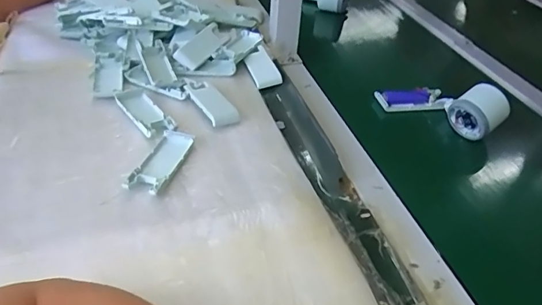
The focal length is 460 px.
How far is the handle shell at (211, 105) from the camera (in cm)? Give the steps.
Opposite edges: (189, 79), (226, 125)
Physical size ≈ 7.8 cm
Size in pixels = √((226 - 189)² + (125 - 79)²) = 59 px
Distance = focal length × physical size / size in pixels = 460 × 7.8 / 59 = 60.8 cm
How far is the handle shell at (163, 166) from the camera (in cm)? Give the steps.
Opposite edges: (176, 131), (130, 188)
Physical size ≈ 8.2 cm
Size in pixels = √((176 - 130)² + (188 - 131)²) = 73 px
Distance = focal length × physical size / size in pixels = 460 × 8.2 / 73 = 51.7 cm
